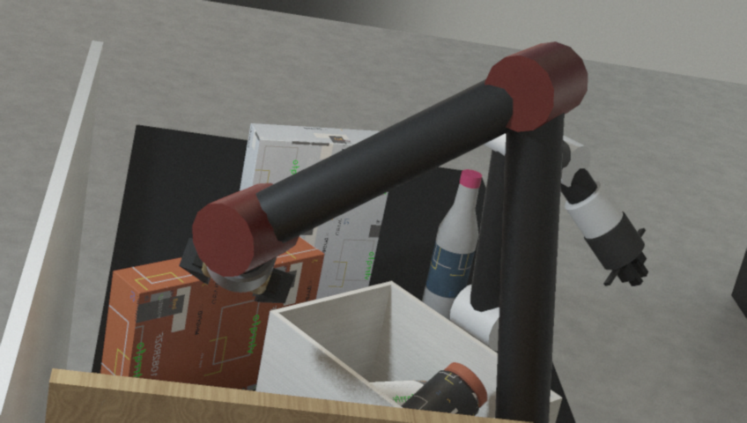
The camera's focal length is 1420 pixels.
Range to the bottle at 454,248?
approximately 2.08 m

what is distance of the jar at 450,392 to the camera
approximately 1.61 m

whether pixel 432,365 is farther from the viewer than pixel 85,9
no

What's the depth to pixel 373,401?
approximately 1.58 m

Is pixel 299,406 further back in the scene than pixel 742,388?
no

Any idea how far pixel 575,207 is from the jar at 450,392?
approximately 0.55 m

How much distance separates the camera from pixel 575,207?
approximately 2.07 m

